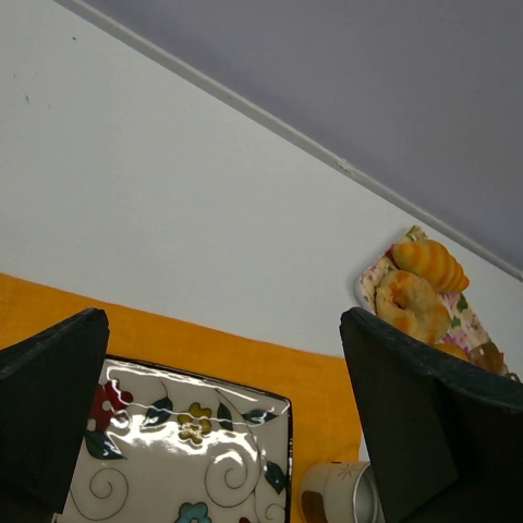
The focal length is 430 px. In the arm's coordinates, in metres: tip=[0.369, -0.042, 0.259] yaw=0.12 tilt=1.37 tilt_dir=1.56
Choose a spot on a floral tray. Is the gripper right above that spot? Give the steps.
Floral tray: pixel (183, 447)
Going straight down, the gripper lands at: (70, 399)
Offset right in the picture ~ 0.098 m
Offset up in the picture ~ -0.033 m
Picture right, in the arm's axes = (cos(yaw), sin(yaw)) = (cos(0.12), sin(0.12)) = (0.993, 0.120)
Picture up, in the arm's axes = (-sin(yaw), cos(yaw)) = (-0.120, 0.993)
Move = offset right * picture right + offset up * picture up = 0.098 * (0.993, 0.120) + (-0.033) * (-0.120, 0.993) = (0.101, -0.021) m
Target = tip + move = (0.369, -0.042) + (0.101, -0.021) = (0.470, -0.063) m
Distance to move = sqrt(0.101**2 + (-0.021)**2) = 0.103 m
Lined up (within 0.02 m)? 0.103 >= 0.02, so no
